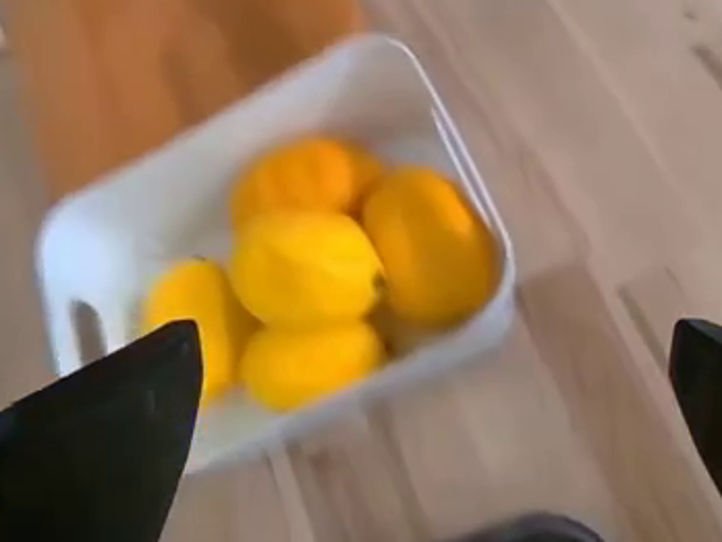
Q1. In the end effector's frame, what displacement reaches the yellow lemon near (301, 364)?
A1. 4.9 centimetres left, 9.7 centimetres down, 15.5 centimetres forward

